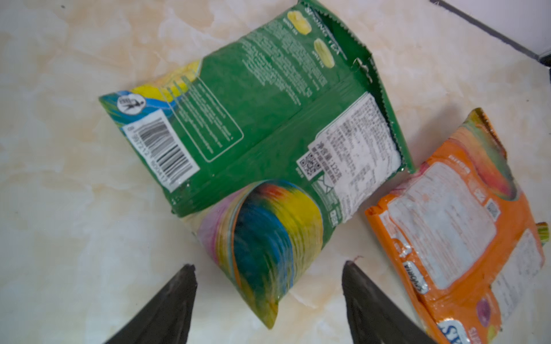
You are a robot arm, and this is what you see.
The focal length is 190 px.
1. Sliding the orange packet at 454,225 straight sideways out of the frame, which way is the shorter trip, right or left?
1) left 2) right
2)
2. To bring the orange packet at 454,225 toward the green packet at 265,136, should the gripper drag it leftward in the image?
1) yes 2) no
1)
